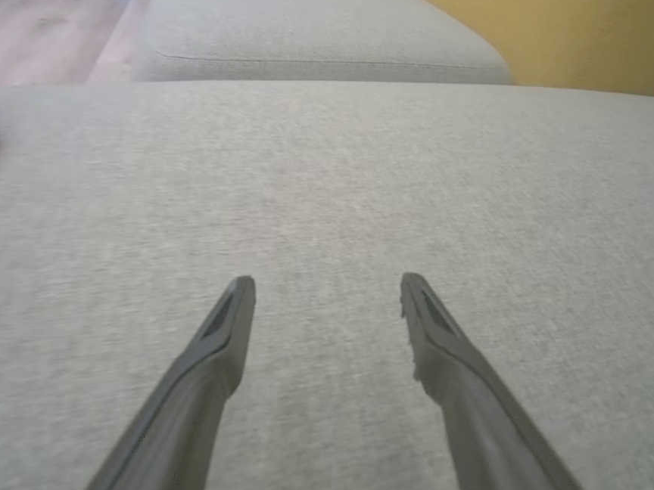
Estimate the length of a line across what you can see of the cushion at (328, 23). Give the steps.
Actual span ≈ 49.7 cm
Opposite edges: (145, 22), (463, 25)
Apparent span = √((463 - 145)² + (25 - 22)²) = 318 px
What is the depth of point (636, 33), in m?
0.478
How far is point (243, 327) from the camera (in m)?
0.092
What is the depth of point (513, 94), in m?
0.333
